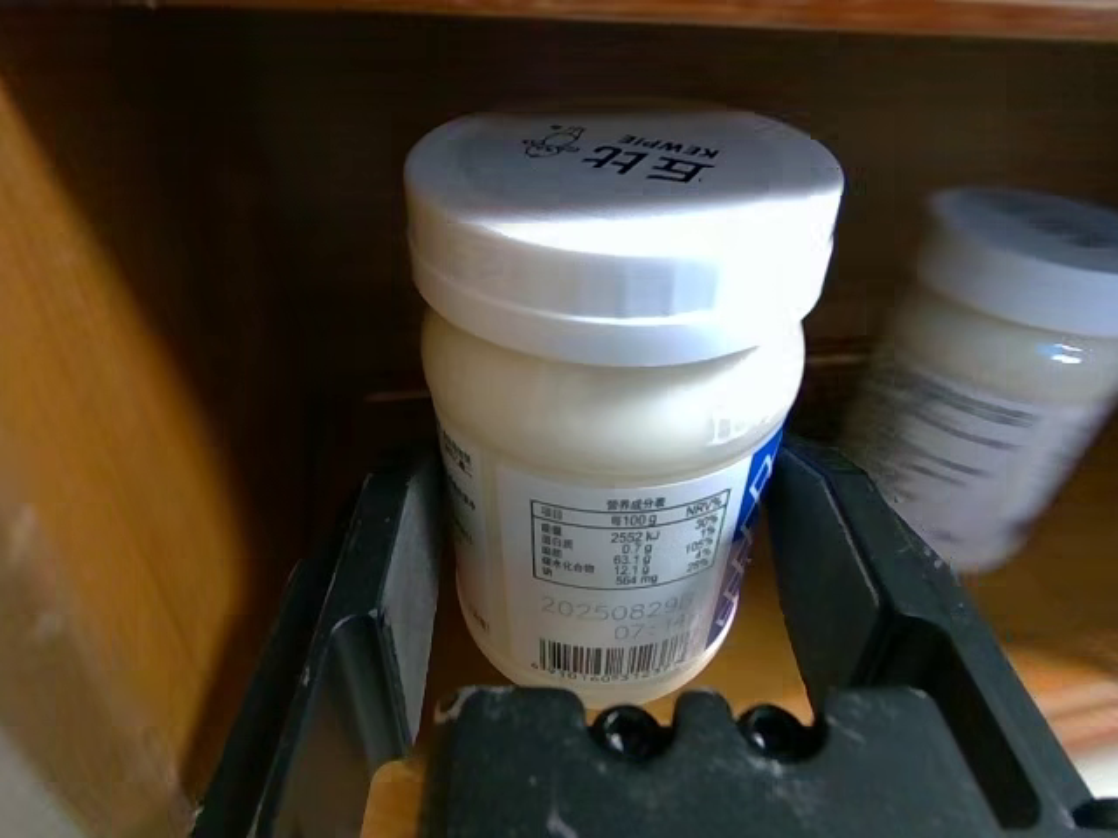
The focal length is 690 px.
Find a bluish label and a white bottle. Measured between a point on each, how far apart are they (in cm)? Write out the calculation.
Bluish label: pixel (762, 461), depth ≈ 8.5 cm
White bottle: pixel (619, 266), depth ≈ 6.3 cm
Gap in the image plane ≈ 2.7 cm
Depth gap = 8.5 - 6.3 = 2.2 cm
Total distance = √(gap in the image plane² + depth gap²) = √(2.7² + 2.2²) = 3.5 cm
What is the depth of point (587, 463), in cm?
7.4
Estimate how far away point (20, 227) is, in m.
0.061
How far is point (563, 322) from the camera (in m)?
0.066
